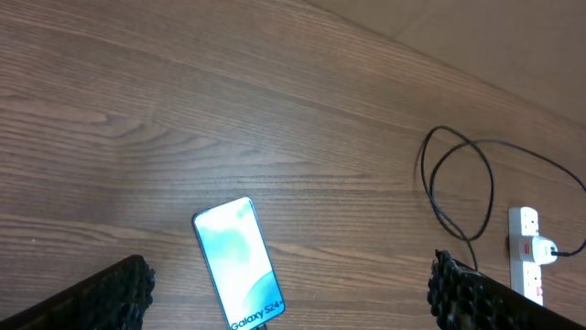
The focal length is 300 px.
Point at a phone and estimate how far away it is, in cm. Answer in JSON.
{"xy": [226, 225], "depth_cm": 37.1}
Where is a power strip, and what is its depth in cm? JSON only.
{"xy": [524, 216], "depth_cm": 58.3}
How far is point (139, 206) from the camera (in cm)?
34.4
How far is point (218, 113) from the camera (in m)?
0.395
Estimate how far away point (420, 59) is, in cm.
56.3
